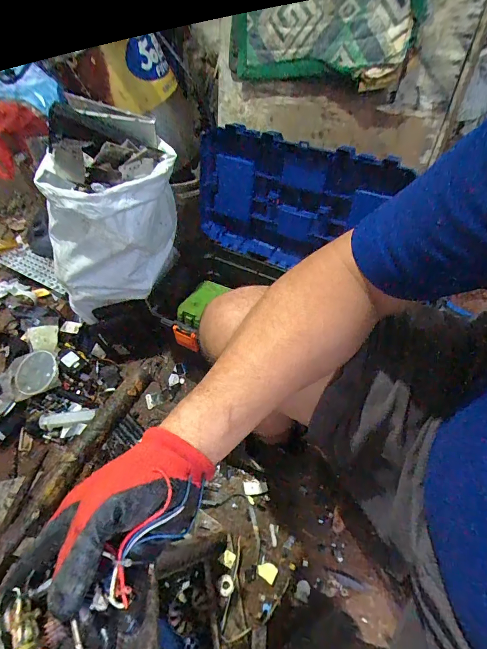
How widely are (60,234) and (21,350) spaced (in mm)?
382

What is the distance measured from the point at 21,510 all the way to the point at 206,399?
0.308 m

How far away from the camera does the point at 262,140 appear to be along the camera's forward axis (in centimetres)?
69.1

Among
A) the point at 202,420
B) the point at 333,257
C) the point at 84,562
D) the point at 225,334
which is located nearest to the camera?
the point at 84,562

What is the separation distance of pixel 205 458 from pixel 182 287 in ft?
2.256

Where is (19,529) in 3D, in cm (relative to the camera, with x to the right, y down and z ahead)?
(-25.9, 23.7, 40.3)

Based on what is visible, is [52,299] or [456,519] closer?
[456,519]

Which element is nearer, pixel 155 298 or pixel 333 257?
pixel 333 257

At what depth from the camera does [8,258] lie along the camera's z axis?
114.0 cm

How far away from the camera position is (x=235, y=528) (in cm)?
71.3

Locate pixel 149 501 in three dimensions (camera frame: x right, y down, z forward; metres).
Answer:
(-0.067, 0.127, 0.249)

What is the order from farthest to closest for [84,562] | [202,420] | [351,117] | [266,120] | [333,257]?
[266,120], [351,117], [333,257], [202,420], [84,562]

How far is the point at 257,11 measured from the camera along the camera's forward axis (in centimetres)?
62.6

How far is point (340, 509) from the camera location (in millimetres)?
718

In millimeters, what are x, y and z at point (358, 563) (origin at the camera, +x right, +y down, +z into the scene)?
(222, 462, 672)

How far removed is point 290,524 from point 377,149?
797 mm

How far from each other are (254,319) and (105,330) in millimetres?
653

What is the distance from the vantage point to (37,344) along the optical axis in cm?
92.1

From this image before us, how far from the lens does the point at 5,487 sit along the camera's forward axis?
451 millimetres

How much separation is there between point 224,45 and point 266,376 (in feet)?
2.443

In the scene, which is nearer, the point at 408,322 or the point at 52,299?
the point at 408,322

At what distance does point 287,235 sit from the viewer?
0.832 m

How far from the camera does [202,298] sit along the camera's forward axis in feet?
2.908
